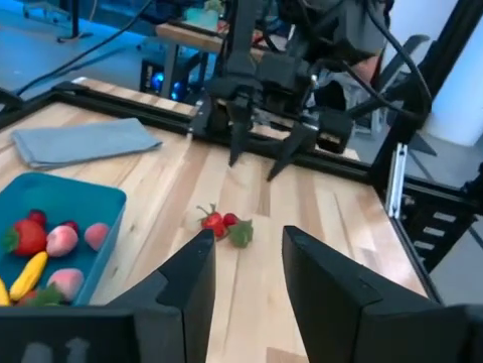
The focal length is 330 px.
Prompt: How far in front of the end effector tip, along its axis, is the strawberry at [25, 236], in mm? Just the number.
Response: 211

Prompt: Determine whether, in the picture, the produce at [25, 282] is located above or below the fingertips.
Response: below

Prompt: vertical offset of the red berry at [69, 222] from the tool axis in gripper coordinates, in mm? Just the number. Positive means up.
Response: -123

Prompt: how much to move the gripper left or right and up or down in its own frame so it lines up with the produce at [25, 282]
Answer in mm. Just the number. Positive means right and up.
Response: (-200, -145)

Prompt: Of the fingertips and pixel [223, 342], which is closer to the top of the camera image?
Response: the fingertips

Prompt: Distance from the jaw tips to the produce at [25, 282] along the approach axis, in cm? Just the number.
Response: 17.0

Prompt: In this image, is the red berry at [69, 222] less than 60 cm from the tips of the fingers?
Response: yes

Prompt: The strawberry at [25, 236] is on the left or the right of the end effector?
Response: left

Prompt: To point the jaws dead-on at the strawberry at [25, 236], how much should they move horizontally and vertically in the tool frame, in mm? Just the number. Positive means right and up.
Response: (-218, -116)

